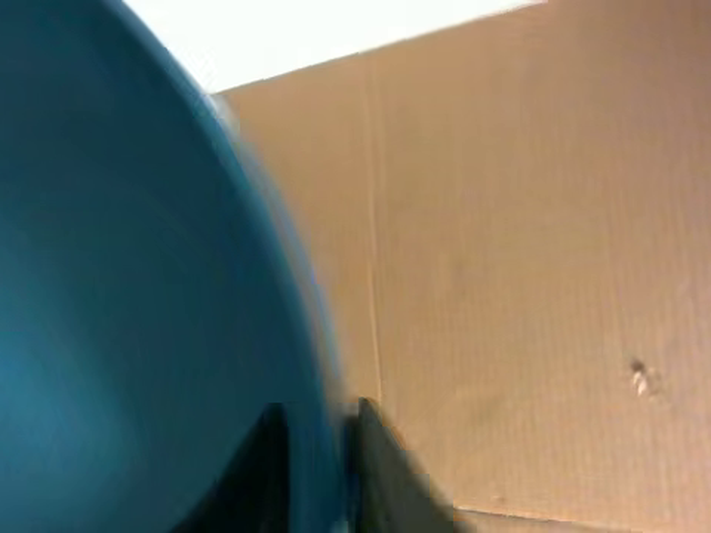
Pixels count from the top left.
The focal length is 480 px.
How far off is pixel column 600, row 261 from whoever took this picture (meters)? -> Somewhere near 0.367 m.
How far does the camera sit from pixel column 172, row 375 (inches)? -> The camera is 5.2 in from pixel column 172, row 375.
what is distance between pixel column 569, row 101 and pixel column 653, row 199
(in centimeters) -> I'd say 9.3 cm.
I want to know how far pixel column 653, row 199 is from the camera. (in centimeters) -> Estimated at 35.7 cm.
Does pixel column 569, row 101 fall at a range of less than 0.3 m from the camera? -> nope
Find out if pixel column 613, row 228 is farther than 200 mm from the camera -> yep
